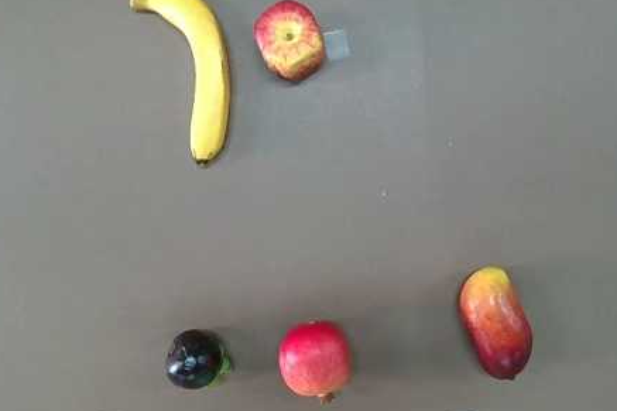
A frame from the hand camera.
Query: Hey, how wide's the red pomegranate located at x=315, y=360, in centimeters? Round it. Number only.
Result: 7
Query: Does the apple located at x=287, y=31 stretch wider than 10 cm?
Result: no
